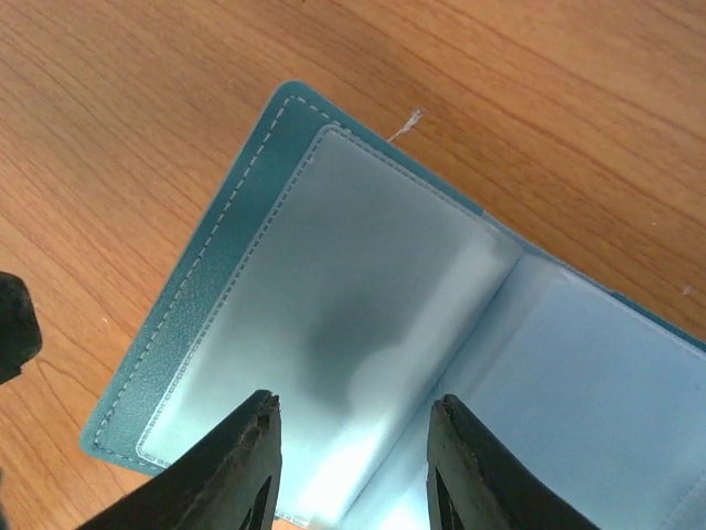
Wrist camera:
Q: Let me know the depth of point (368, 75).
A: Point (368, 75) sits about 5.3in away.
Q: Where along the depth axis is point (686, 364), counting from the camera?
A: 3.8in from the camera.
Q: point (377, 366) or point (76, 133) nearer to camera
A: Point (377, 366).
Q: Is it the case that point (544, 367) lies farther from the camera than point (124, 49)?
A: nope
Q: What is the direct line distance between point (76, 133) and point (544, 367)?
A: About 7.1in.
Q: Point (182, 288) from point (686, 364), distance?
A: About 4.6in, straight-line.
